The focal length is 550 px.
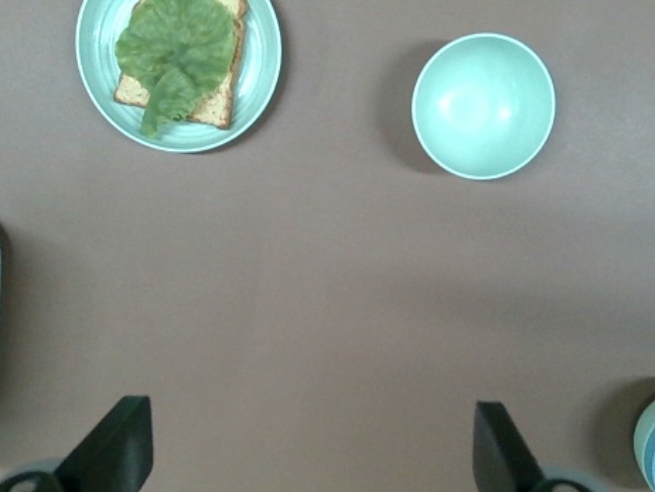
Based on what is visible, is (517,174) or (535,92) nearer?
(535,92)

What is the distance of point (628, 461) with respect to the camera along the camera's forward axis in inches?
24.83

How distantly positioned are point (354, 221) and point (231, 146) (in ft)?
0.493

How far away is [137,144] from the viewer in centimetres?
57.2

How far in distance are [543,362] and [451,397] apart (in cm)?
11.0

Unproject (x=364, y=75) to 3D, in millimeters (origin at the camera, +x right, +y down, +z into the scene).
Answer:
(38, -175, 553)

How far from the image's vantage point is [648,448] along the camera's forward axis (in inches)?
22.32

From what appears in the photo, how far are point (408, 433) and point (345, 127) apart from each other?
13.75 inches

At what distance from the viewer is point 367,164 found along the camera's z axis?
571 mm

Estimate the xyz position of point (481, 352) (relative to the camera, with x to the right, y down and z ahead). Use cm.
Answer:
(17.2, 11.8, 60.8)

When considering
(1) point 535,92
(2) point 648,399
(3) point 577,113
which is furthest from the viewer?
(2) point 648,399

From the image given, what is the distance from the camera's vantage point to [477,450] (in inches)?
5.90

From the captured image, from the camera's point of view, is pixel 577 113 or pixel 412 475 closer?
pixel 577 113

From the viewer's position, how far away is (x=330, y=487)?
0.643 meters

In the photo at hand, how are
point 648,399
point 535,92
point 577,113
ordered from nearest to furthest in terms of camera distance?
point 535,92, point 577,113, point 648,399

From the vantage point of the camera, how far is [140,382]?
2.044ft

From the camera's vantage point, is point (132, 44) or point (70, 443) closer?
point (132, 44)

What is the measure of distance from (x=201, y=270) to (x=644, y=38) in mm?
522

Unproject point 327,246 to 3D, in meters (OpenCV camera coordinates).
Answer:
(0.000, 0.000, 0.588)

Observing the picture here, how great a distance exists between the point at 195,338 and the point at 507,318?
343 mm

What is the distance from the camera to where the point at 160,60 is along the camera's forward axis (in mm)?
526

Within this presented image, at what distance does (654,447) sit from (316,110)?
0.494 meters

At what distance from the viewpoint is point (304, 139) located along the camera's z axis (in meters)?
0.567
